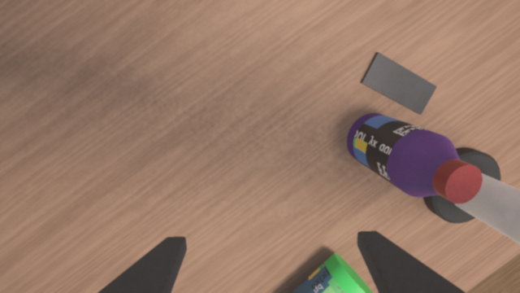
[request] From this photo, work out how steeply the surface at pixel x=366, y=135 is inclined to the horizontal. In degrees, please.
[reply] 90°
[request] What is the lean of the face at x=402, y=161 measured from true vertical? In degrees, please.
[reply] 29°
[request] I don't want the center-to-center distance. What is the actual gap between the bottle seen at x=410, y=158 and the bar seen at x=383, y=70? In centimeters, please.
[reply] 1.8 centimetres
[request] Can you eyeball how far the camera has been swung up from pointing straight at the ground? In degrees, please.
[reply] 20°
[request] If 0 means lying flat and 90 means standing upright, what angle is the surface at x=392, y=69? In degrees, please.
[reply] 0°
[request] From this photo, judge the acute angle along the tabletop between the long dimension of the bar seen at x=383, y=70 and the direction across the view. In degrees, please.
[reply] 26°
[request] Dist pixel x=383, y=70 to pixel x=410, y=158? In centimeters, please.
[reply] 11.3 centimetres
